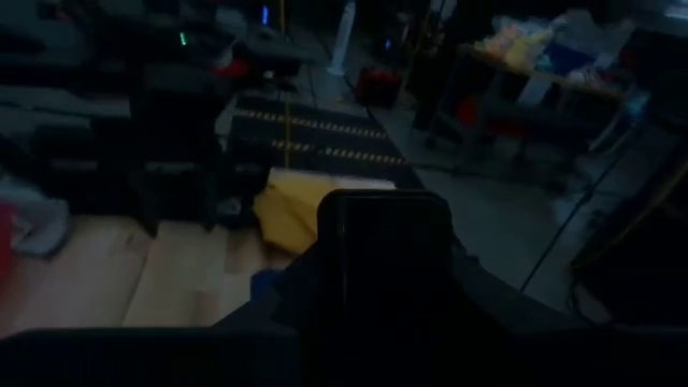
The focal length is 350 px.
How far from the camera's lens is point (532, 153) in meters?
3.560

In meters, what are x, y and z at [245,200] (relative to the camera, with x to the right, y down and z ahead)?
(-0.153, 0.007, 0.533)

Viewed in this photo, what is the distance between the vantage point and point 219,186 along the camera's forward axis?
344 millimetres

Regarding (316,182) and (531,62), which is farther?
(531,62)

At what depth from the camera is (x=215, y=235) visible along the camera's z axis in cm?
50.9

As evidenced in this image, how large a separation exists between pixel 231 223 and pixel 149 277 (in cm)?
13.4

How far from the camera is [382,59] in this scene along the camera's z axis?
4768 mm

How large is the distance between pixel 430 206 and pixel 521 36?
3630 mm

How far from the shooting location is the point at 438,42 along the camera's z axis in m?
3.625

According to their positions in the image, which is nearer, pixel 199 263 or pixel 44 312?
pixel 44 312

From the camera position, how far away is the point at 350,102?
373.8 cm

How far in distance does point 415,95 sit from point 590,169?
2.023m

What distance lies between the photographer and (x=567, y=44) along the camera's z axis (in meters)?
3.141

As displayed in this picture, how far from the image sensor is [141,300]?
392mm

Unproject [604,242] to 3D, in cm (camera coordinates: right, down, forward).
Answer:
(160.6, 29.0, 213.9)

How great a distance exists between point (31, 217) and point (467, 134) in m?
3.183

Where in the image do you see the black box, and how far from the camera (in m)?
[388, 258], 0.076 m

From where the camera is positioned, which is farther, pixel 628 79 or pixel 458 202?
pixel 628 79
